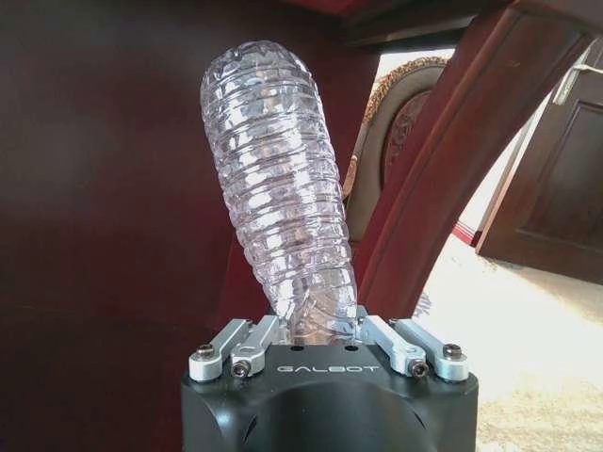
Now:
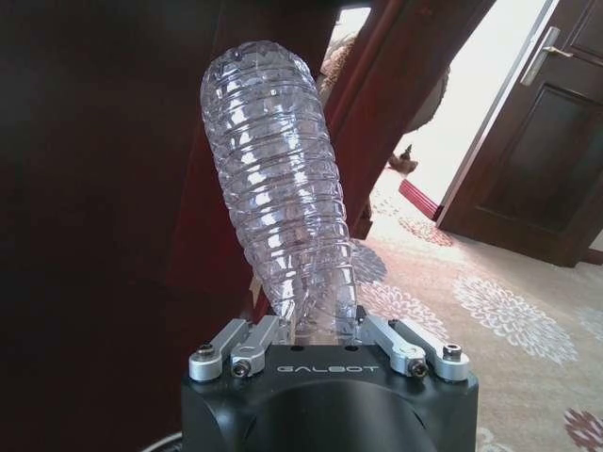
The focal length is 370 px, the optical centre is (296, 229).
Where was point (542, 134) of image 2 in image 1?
[581, 151]
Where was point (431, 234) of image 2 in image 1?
[472, 262]
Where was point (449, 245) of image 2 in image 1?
[492, 271]
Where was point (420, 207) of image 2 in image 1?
[458, 235]
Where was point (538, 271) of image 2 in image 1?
[592, 295]
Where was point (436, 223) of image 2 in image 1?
[476, 249]
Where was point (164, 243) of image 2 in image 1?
[214, 288]
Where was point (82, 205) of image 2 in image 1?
[136, 256]
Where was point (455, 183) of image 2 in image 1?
[492, 206]
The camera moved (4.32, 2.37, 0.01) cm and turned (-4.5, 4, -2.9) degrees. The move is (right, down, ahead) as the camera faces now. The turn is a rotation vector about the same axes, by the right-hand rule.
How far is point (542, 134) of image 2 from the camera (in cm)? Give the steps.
Same point in image 1: (581, 151)
Lens distortion: small
Corrected for the turn = (581, 151) rotated by (4.5, -4, 2.9) degrees = (551, 138)
Parallax in x = 551 − 542 = 9 px, too small to triangulate
Depth by eye ≈ 172.5 cm
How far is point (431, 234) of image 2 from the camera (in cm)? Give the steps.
Same point in image 1: (472, 262)
Lens distortion: small
Corrected for the turn = (472, 262) rotated by (4.5, -4, 2.9) degrees = (439, 240)
Parallax in x = 439 − 431 = 8 px, too small to triangulate
Depth by eye ≈ 181.9 cm
